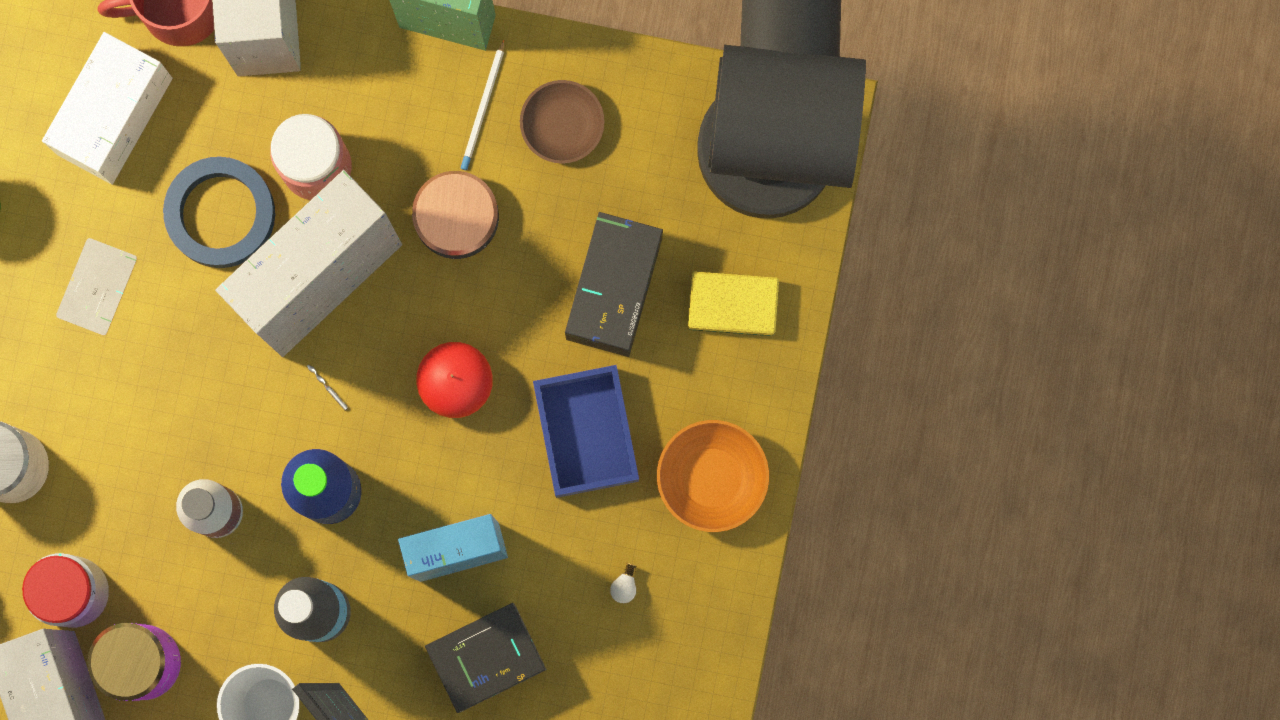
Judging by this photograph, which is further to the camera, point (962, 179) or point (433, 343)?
point (962, 179)

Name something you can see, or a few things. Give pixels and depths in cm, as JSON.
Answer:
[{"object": "tray", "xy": [586, 431], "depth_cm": 305.6}]

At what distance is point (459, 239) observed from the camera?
3.043 m

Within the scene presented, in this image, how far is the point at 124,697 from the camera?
9.589ft

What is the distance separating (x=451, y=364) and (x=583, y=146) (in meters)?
0.266

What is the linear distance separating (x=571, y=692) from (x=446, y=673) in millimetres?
133

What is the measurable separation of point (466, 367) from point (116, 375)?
1.178 ft

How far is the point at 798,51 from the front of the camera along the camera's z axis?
8.127ft

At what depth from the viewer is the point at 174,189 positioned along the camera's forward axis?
3.059m

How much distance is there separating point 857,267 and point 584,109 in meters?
0.988

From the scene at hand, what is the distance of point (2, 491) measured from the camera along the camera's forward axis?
294.3 cm

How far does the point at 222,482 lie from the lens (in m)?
3.053

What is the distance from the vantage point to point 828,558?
396.7cm

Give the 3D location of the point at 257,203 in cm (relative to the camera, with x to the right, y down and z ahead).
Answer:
(-38.1, -15.6, 305.8)

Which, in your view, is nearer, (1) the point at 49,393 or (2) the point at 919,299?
(1) the point at 49,393

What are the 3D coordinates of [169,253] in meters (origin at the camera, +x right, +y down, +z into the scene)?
(-0.471, -0.107, 3.077)

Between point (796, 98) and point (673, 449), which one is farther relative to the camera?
point (673, 449)

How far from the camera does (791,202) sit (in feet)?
9.999
